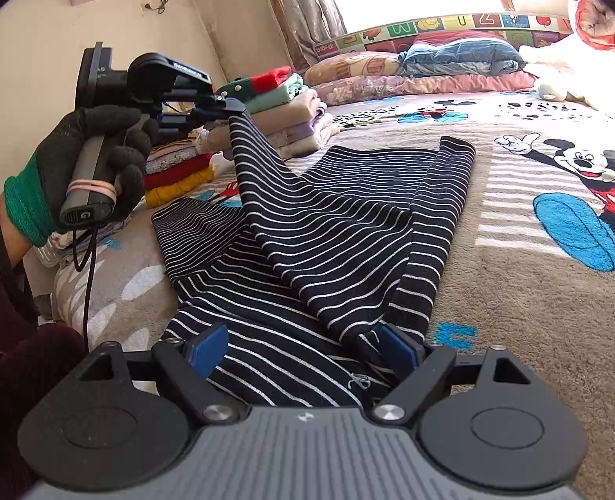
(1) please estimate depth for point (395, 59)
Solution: about 115.6 centimeters
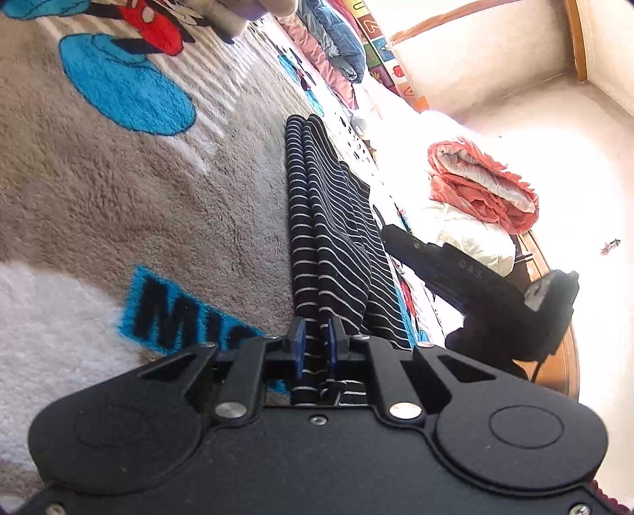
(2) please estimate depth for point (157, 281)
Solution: about 11.6 centimeters
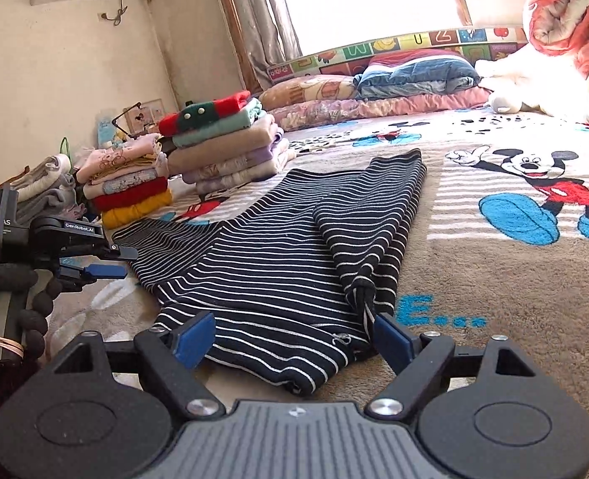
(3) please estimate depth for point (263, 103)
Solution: about 159.0 centimeters
